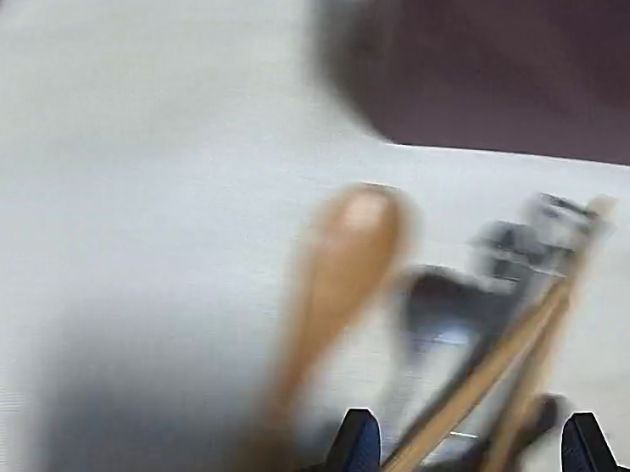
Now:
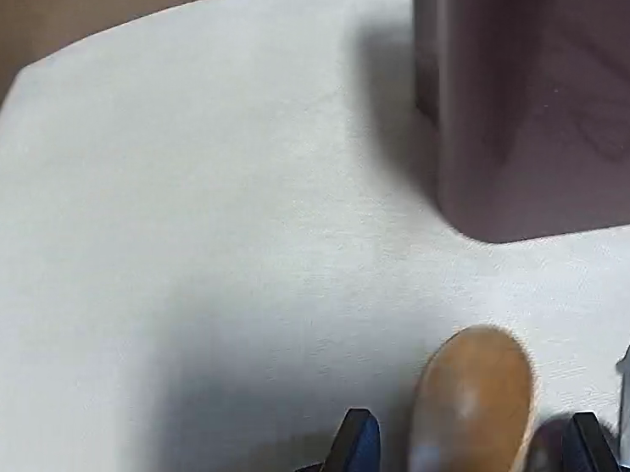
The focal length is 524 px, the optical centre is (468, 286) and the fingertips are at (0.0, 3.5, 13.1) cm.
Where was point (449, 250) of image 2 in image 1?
[363, 143]
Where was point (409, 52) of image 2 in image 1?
[363, 9]
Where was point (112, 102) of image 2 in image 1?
[101, 2]
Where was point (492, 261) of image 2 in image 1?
[394, 156]
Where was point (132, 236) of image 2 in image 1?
[103, 95]
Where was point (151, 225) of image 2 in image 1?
[121, 90]
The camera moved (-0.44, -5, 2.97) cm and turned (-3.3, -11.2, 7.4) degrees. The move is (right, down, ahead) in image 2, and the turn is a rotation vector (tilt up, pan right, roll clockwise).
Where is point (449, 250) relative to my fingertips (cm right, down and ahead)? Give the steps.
In image 1: (363, 143)
Lens distortion: small
Without the rotation = (363, 143) rotated by (3.3, 11.2, -7.4) degrees = (446, 122)
Parallax in y = 122 - 250 = -128 px
Pixels from centre = 122 - 286 = -164 px
Depth = (focal length * move down - pixels from centre * move ahead) / parallax = (524 * (-5) - (-164) * 2.97) / (-128) = (-2620 - (-487.08)) / (-128) = -2132.92 / (-128) = 16.7 cm
Right of the camera = (x - centre x) * depth / focal length = (449 - 468) * 16.7 / 524 = -0.6 cm
Down from the camera = (y - centre y) * depth / focal length = (250 - 286) * 16.7 / 524 = -1.1 cm
From the fingertips = (right, down, depth) - fingertips = (-0.6, -1.1, 16.7) - (0.0, 3.5, 13.1) = (-0.6, -4.6, 3.6) cm
Between the fingers? no
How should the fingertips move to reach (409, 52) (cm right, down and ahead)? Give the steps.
In image 1: (363, 9)
Lens distortion: too large to triangulate
Depth by eye ≈ 20.0 cm
Right of the camera ≈ -2.4 cm
Down from the camera ≈ -9.6 cm
From the fingertips = (right, down, depth) - fingertips = (-2.4, -9.6, 20.0) - (0.0, 3.5, 13.1) = (-2.4, -13.1, 6.9) cm
Between the fingers? no
